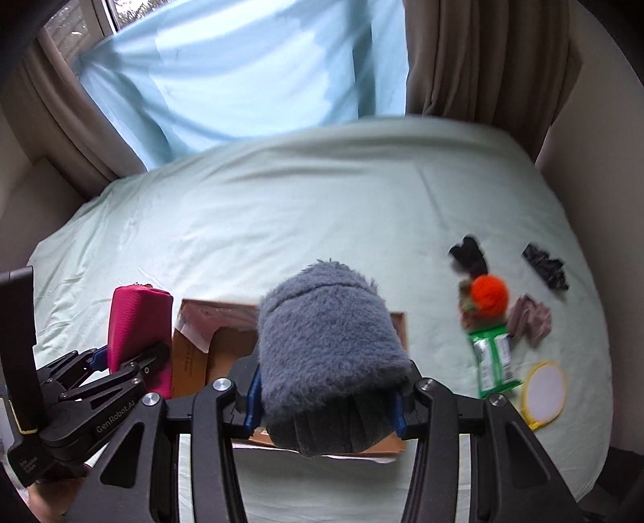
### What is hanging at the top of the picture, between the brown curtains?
It is a light blue sheet of fabric covering the window.

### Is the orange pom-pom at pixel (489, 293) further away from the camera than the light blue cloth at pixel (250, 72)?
no

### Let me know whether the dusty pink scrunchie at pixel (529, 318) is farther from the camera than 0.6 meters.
no

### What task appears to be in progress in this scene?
Two grippers appear to be handling a fuzzy grey item above an open cardboard box, possibly to pack or unpack it.

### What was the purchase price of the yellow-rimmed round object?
The photo cannot show that.

